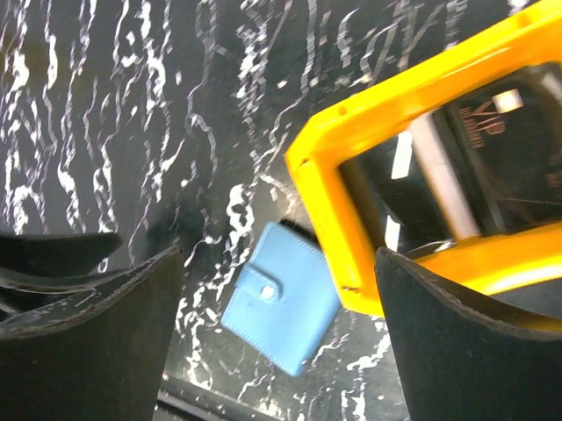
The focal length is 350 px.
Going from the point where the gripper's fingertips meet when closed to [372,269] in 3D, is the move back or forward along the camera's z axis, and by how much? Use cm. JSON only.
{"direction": "forward", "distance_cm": 9.5}

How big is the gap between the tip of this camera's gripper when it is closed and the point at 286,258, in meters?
0.122

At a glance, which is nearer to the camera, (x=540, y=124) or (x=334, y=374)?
(x=540, y=124)

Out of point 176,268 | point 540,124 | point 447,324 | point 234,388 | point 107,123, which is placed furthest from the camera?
point 107,123

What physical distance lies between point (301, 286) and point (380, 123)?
133mm

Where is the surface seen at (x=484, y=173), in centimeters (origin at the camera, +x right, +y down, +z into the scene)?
(11.9, -2.5, 20.4)

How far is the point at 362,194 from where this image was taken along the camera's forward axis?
0.256m

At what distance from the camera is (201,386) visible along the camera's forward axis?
33.7 centimetres

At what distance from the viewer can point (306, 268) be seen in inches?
10.41

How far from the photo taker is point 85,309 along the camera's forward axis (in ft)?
0.275

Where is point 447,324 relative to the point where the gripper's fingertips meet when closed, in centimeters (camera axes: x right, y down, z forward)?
(4.2, 0.8, -6.4)

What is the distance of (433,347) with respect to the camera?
0.092 m

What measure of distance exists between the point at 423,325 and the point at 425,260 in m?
0.151

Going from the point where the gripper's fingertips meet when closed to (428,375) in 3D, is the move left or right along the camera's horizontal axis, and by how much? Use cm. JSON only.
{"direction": "right", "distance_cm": 4.2}

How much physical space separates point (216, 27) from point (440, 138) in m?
0.208

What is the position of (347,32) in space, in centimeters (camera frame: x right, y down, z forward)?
(4.7, -13.6, 25.5)

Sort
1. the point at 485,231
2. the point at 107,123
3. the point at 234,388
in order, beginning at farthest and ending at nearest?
the point at 107,123 → the point at 234,388 → the point at 485,231

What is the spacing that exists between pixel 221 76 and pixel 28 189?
0.285 meters

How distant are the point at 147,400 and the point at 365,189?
0.195 m

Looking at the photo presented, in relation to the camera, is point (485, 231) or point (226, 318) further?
point (226, 318)

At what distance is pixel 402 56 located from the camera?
0.796 ft

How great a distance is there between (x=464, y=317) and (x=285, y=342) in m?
0.219

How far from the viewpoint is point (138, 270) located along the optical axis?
0.379 feet

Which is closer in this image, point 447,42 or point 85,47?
point 447,42

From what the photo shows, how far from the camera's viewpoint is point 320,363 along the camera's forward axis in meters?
0.289

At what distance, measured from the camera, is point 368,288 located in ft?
0.737

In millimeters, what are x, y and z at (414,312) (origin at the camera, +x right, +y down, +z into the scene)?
(40, 30, 105)
